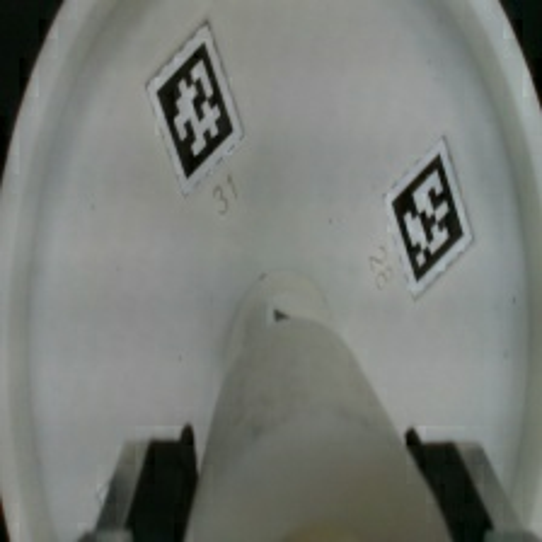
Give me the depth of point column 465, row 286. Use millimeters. Estimated at 146 mm.
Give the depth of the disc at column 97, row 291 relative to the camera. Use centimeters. Looks like 14.2 cm.
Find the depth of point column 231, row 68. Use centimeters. 13.6 cm.
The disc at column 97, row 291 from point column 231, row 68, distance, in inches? Close to 2.7 in.
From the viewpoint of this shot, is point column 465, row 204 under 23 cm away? yep
